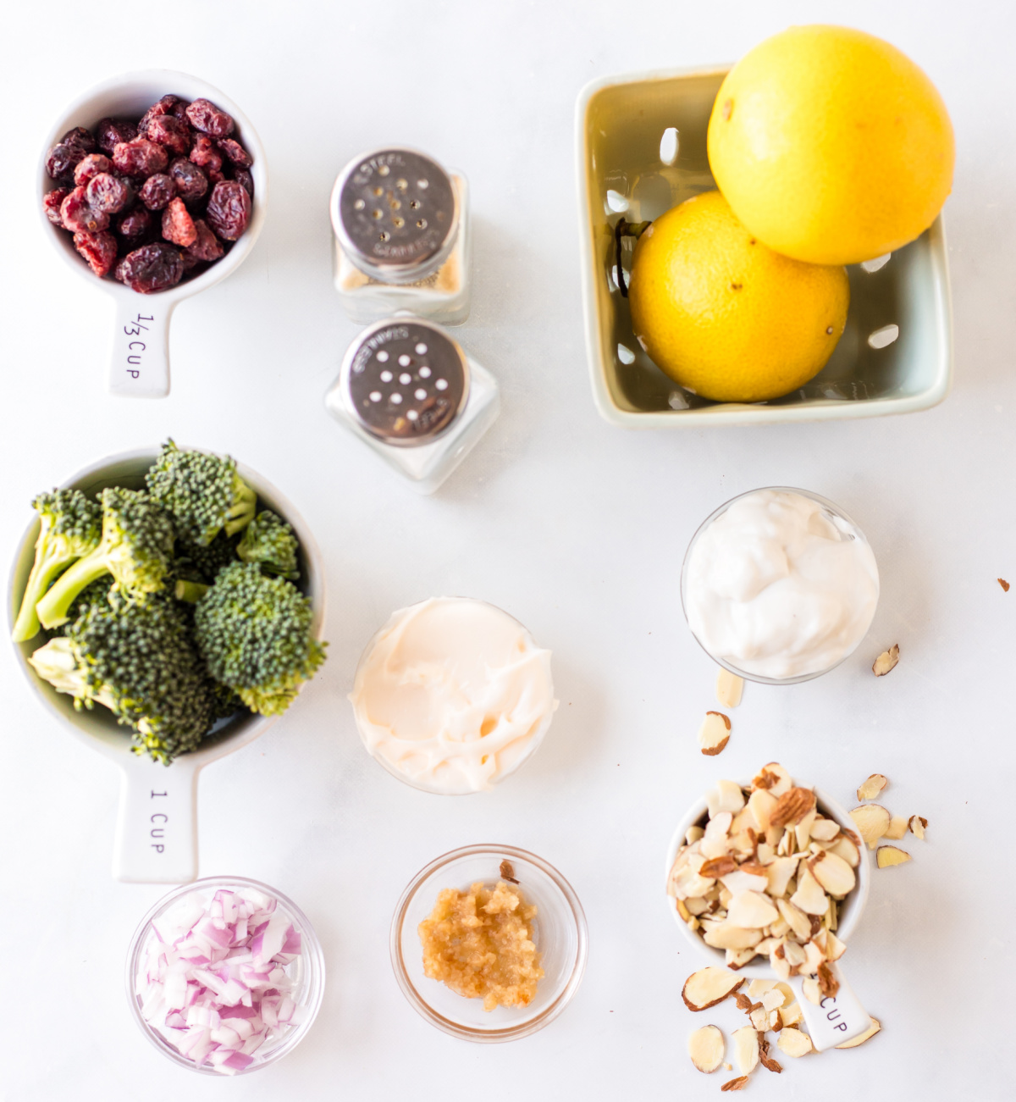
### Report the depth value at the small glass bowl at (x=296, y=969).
18.8 inches

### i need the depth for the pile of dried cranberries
16.6 inches

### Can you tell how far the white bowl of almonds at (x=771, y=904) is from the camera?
17.3 inches

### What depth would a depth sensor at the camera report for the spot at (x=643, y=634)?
18.8 inches

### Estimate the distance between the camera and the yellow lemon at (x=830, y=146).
14.7 inches

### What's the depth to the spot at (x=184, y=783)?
16.6 inches

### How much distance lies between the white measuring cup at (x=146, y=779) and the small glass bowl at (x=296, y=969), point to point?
3.9 inches

